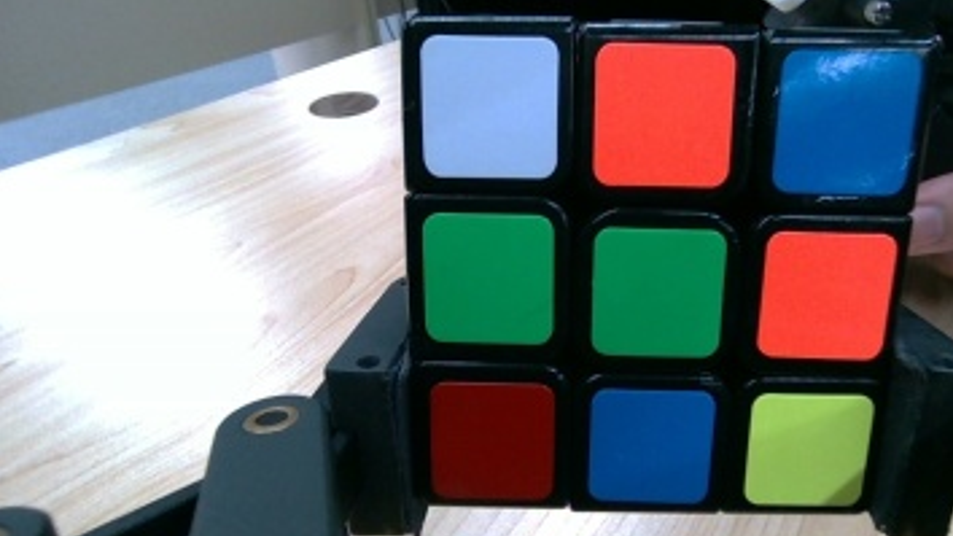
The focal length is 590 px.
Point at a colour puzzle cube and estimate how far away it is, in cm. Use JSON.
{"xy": [663, 168], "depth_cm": 7.1}
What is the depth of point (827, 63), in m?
0.066
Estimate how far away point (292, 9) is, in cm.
157.9
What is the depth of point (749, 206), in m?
0.072
